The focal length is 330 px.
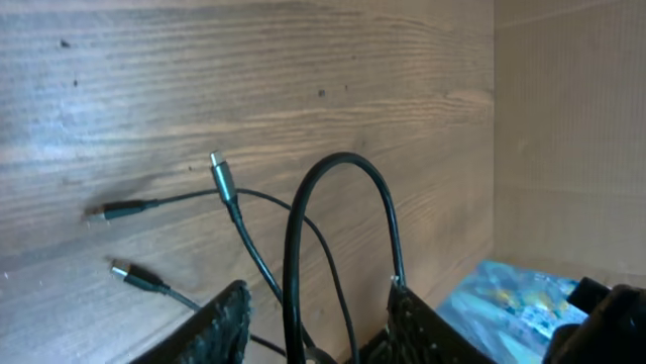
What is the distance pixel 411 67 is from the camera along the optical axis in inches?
20.98

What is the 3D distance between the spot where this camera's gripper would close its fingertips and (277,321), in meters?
0.319

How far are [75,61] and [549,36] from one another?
0.838 meters

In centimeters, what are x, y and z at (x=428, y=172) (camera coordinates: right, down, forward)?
(19.2, -1.9, 60.3)

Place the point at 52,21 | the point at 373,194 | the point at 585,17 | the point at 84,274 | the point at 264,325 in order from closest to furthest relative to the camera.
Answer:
the point at 52,21 → the point at 84,274 → the point at 264,325 → the point at 373,194 → the point at 585,17

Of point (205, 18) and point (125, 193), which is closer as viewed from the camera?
point (125, 193)

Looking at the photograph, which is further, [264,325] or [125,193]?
[264,325]

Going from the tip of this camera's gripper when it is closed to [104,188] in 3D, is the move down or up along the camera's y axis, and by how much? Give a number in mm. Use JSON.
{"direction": "up", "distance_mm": 29}

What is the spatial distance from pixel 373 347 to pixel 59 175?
0.459 metres

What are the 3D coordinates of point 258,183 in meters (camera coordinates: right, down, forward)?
(-0.069, 0.001, 0.349)

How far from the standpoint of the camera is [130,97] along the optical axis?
258 mm

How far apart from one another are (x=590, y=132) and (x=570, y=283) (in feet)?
1.203

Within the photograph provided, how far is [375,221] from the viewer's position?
50.2 centimetres

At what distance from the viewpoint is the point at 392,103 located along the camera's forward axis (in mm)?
505

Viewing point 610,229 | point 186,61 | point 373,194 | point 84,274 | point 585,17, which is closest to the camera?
point 84,274

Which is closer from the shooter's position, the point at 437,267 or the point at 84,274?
the point at 84,274

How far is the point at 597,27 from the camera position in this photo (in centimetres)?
64.1

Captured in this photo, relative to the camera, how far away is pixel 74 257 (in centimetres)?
24.1

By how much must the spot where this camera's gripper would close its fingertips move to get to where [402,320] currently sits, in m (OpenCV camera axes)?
(0.020, 0.000, -0.015)

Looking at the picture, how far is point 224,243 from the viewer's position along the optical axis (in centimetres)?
32.7

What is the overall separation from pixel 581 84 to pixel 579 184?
0.214 meters

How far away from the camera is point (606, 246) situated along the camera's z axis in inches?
27.99

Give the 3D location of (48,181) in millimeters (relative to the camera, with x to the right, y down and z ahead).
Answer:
(-193, -1, 227)

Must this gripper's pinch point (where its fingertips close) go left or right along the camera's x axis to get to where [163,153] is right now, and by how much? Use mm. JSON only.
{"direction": "left", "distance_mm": 136}

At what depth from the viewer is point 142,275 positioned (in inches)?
10.86

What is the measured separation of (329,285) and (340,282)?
0.89 inches

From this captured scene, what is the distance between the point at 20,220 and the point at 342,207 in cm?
32.2
